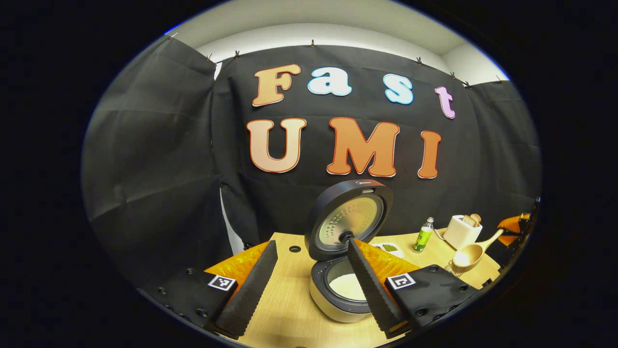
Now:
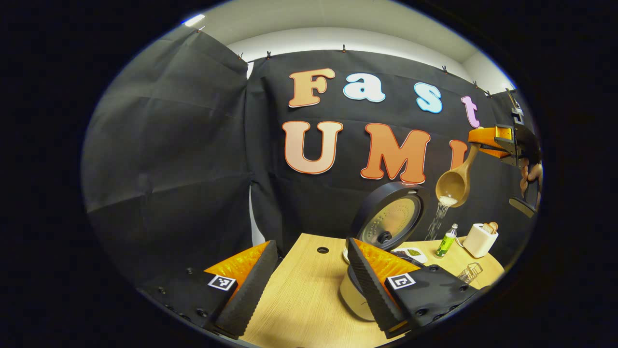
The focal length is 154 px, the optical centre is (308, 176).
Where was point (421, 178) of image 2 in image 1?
[391, 171]
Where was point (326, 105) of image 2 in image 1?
[289, 101]
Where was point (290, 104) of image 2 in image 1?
[254, 103]
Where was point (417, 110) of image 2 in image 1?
[386, 102]
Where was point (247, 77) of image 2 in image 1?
[214, 78]
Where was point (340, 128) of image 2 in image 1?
[303, 125]
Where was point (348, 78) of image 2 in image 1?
[314, 73]
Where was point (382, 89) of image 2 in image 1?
[348, 82]
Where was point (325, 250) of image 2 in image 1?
[297, 248]
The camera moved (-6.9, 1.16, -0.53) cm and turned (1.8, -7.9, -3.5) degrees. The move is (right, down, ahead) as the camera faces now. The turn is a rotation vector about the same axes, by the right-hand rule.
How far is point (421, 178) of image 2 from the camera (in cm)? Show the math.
Same point in image 1: (391, 171)
Lens distortion: too large to triangulate
Depth ≈ 66.3 cm
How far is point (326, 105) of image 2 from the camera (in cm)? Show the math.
Same point in image 1: (289, 101)
Lens distortion: too large to triangulate
Depth ≈ 76.5 cm
